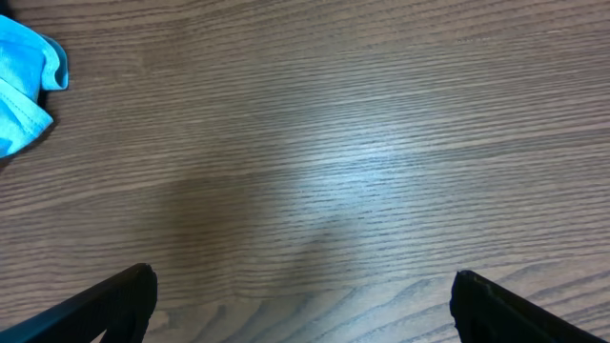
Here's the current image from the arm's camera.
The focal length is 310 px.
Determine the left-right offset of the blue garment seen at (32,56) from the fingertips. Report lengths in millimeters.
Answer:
left 181 millimetres
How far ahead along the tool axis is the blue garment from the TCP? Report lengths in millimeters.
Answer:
146 millimetres
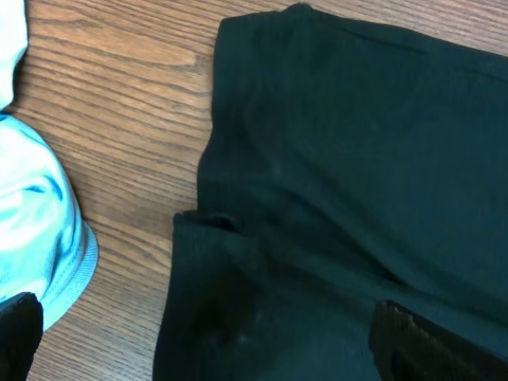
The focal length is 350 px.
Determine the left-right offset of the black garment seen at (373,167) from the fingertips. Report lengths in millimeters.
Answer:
right 104 millimetres
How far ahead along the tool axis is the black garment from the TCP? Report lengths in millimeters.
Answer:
130 millimetres
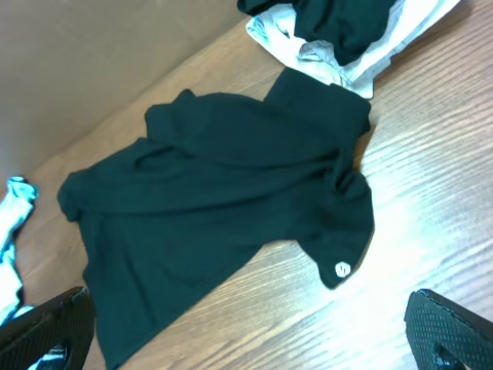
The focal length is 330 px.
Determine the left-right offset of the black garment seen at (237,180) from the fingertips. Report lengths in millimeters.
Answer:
left 22 millimetres
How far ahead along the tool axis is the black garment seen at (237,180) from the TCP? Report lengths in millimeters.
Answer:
416 millimetres
